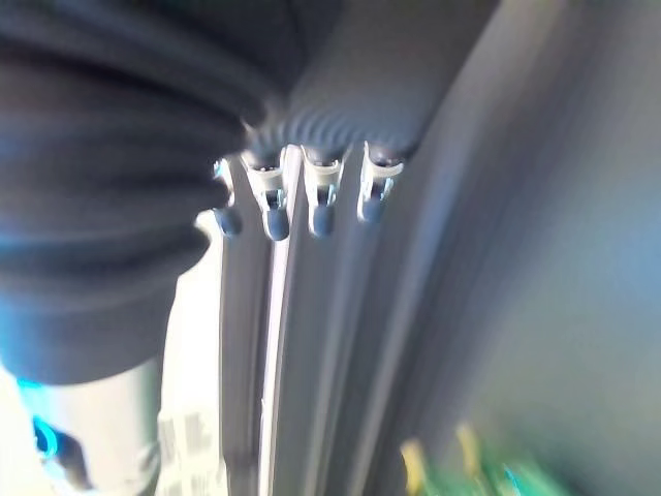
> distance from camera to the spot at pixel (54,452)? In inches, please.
4.2 inches or so.
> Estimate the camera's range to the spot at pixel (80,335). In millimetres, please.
Somewhere near 71 millimetres.
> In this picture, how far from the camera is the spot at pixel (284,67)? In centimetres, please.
Looks like 6.5 centimetres.
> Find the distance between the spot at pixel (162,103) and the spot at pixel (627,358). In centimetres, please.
Around 34.7 centimetres.
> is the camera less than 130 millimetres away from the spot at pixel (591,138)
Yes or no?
No.
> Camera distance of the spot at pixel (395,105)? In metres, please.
Roughly 0.083 metres.
